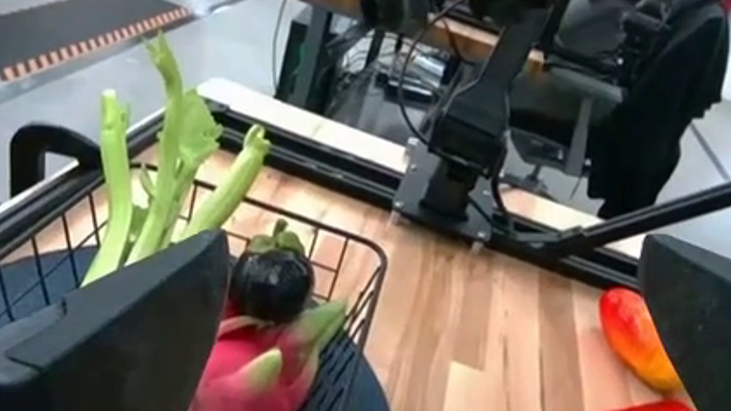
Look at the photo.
do i go right to grab the dragon fruit at (263, 363)?
Options: Yes | No
No
What forward advance puts the fingertips level with the dragon fruit at (263, 363)?
Options: 96 cm | 44 cm | 20 cm
20 cm
